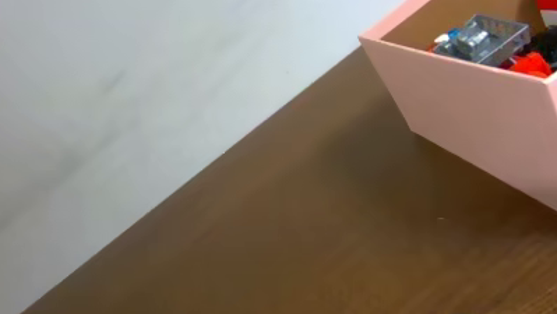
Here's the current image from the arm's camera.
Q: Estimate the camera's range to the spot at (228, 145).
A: 65.0 centimetres
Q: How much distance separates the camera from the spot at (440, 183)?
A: 35.5 centimetres
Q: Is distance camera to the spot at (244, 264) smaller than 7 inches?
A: No
